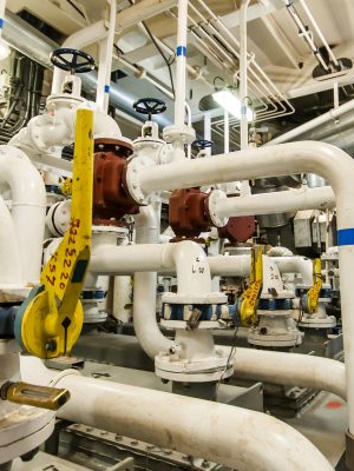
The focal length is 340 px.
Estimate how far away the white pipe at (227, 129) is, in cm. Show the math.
Edge pixels: (226, 109), (226, 153)
Real span ≈ 37.6 cm
Apparent span = 153 − 109 = 44 px
Depth = focal length × real span ÷ apparent span = 340 × 37.6 ÷ 44 = 290.5 cm
